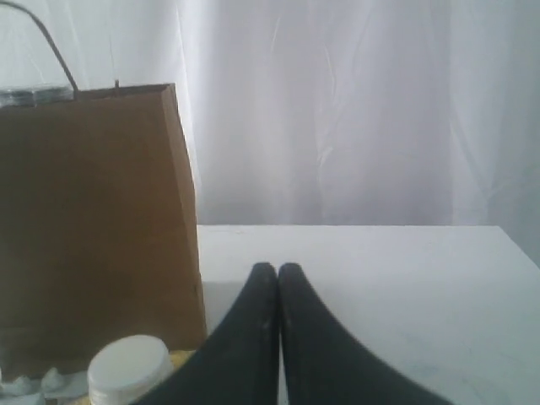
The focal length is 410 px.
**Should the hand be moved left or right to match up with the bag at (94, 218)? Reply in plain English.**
For alignment with the bag at (94, 218), the direction of travel is left.

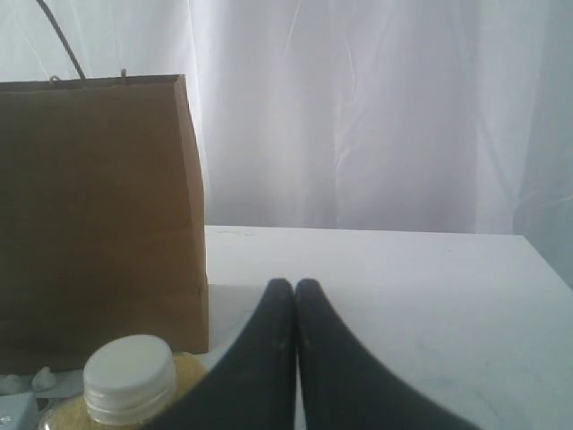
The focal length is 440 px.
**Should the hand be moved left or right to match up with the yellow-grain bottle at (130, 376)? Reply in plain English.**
For alignment with the yellow-grain bottle at (130, 376), the direction of travel is left.

